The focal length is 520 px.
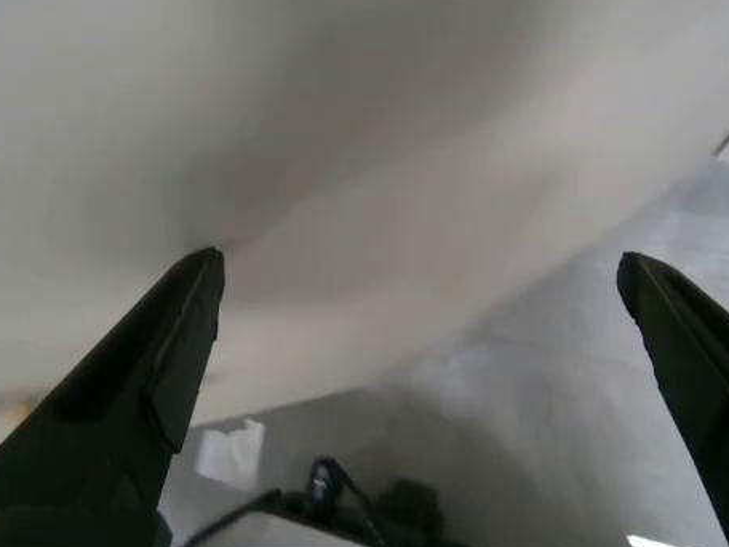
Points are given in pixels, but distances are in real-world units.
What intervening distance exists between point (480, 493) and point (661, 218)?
41.3 cm

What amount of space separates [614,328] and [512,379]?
0.464ft

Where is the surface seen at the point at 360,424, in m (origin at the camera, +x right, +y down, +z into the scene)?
(-0.005, 0.213, 0.736)

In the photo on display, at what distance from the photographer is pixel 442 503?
671 millimetres

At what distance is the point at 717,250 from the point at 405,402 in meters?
0.431

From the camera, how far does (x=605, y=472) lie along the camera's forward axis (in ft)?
2.007

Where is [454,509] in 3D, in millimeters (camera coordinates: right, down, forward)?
(117, 306, 670)

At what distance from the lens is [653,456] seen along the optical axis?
0.595m

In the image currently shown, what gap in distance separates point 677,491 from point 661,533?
51 millimetres

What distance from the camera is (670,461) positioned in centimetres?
58.8

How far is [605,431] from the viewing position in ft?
2.030

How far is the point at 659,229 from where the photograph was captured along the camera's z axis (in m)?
0.627

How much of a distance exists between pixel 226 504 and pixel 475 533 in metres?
0.377

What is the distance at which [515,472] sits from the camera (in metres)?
0.649

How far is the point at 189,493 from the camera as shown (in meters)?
0.819

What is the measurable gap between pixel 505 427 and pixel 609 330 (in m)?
0.179

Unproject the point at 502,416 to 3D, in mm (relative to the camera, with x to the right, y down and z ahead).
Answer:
(178, 185, 665)

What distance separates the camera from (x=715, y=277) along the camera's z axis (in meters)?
0.598
